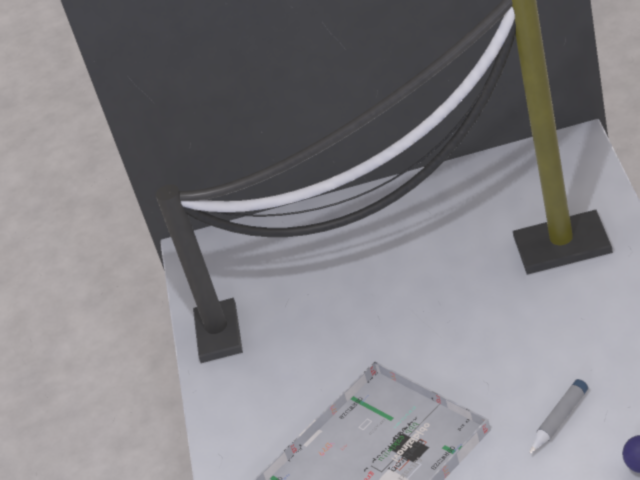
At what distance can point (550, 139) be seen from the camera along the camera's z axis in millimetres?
2008

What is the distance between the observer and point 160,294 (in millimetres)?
3580

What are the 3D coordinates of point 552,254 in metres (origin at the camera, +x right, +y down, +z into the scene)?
(0.297, 0.019, 2.113)

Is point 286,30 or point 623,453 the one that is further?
point 286,30

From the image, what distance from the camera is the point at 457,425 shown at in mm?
1951

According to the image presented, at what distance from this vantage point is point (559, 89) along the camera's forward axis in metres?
2.272

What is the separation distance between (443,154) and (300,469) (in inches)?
16.45

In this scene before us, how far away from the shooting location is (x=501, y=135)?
2.307m

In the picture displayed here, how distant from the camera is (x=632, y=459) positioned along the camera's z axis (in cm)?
182.1

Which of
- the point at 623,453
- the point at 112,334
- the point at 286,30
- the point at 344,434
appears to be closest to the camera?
the point at 623,453

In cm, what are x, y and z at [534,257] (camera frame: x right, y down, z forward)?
(27.5, 2.2, 211.6)

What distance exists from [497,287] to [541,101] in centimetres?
27.0

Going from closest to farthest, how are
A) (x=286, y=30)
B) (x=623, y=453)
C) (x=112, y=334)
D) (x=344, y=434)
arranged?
(x=623, y=453), (x=344, y=434), (x=286, y=30), (x=112, y=334)

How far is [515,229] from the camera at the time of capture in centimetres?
218.4

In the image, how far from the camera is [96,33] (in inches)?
82.51

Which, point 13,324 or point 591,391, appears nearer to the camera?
point 591,391

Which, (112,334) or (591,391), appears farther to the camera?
(112,334)

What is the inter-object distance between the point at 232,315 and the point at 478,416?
0.389 metres

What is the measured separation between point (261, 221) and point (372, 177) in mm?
167

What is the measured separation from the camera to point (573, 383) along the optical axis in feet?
6.371

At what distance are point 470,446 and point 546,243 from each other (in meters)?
0.338

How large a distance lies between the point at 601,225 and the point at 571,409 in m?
0.310

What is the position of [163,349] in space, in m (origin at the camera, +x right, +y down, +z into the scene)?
(-0.327, 0.229, 3.451)
